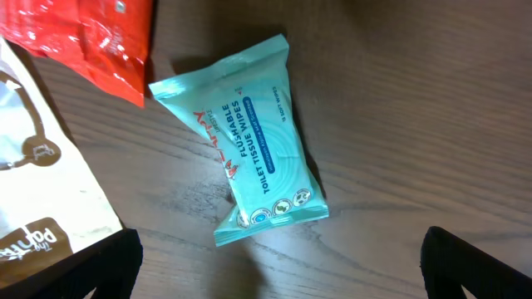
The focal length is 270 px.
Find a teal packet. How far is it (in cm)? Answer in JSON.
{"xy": [228, 99], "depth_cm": 15.3}
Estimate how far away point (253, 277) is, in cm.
24.0
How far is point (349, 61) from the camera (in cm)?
18.2
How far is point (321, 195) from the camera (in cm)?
19.4
